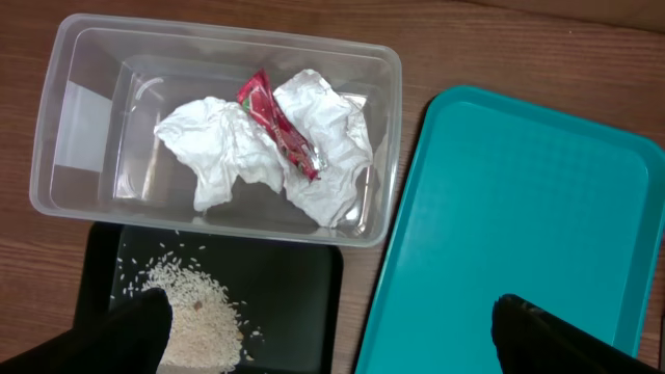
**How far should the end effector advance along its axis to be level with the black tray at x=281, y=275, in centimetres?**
23.7 centimetres from the fingertips.

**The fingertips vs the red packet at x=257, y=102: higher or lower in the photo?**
The fingertips are lower in the photo.

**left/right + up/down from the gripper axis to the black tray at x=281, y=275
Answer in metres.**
Shift 0.061 metres left and 0.192 metres down.

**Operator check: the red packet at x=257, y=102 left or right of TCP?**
Hmm, left.

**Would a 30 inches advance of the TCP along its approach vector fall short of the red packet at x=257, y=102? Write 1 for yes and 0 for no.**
0

